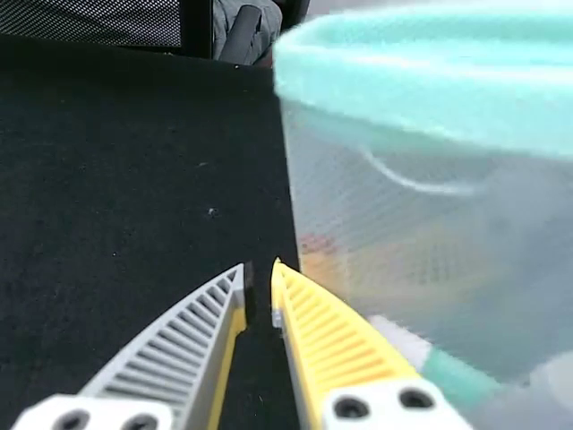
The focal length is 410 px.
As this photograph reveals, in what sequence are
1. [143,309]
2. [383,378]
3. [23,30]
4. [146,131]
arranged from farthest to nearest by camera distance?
[23,30] > [146,131] > [143,309] > [383,378]

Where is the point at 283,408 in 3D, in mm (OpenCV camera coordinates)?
(3, 111, 230)

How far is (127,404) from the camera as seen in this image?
0.238 ft

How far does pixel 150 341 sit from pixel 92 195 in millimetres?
238

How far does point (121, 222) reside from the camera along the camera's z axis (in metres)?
0.295

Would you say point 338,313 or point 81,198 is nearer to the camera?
point 338,313

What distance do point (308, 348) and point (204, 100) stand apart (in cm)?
33.6

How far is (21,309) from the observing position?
9.67 inches

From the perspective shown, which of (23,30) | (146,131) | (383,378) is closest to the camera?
(383,378)

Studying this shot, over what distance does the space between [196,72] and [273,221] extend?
197mm

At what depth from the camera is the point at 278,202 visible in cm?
33.1

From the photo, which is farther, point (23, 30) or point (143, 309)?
point (23, 30)

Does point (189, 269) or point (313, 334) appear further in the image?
point (189, 269)

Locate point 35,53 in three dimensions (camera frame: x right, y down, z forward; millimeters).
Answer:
(-233, -152, 394)

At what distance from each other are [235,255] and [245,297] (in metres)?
0.172

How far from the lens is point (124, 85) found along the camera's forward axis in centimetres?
38.7

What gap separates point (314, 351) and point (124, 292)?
19.9 centimetres

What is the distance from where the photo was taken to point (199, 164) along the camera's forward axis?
0.342m

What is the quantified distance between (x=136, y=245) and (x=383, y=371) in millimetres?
232

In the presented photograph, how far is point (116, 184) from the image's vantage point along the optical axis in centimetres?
31.5

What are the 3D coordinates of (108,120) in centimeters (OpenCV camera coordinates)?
(-14.6, -7.8, 35.6)

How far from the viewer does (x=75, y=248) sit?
27.6 centimetres

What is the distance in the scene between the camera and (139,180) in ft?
1.054
